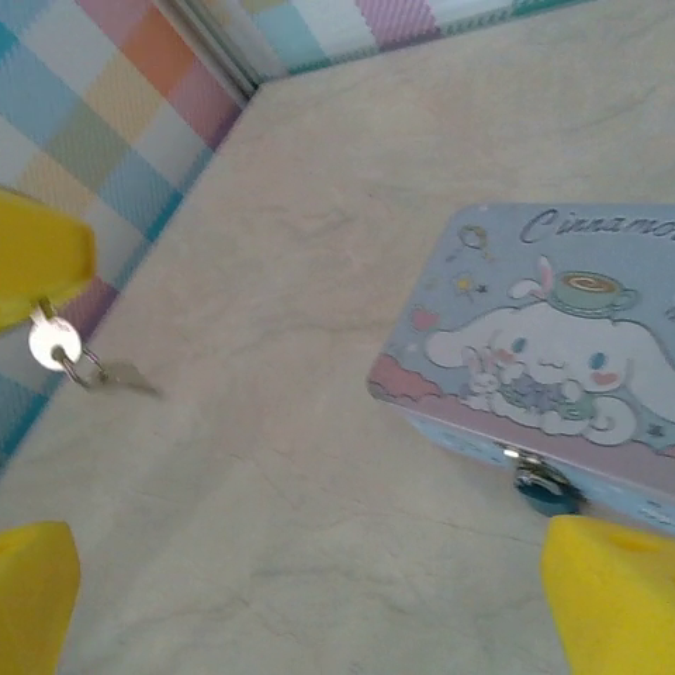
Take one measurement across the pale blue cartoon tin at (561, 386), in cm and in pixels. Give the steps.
Actual size ≈ 14.2 cm
Edges: (561, 495), (563, 206)
Size in pixels = √((563 - 561)² + (495 - 206)²) = 289 px
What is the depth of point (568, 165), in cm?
39.0
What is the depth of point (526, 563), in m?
0.28
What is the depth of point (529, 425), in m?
0.23
